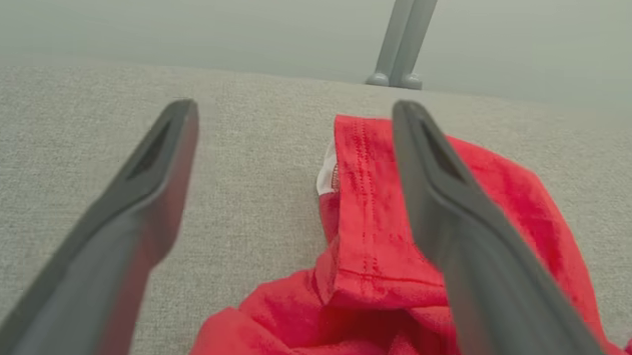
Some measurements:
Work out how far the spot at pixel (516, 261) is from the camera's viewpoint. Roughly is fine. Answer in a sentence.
It's 7 centimeters away.
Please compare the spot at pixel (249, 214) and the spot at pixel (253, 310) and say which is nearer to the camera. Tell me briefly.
The spot at pixel (253, 310), I think.
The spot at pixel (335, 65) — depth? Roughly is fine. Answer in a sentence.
The camera is 80 centimeters from the spot at pixel (335, 65).
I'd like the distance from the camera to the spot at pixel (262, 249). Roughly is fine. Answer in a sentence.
I'd say 29 centimeters.
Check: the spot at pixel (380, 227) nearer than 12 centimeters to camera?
no
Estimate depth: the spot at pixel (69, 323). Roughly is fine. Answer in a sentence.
The camera is 6 centimeters from the spot at pixel (69, 323).
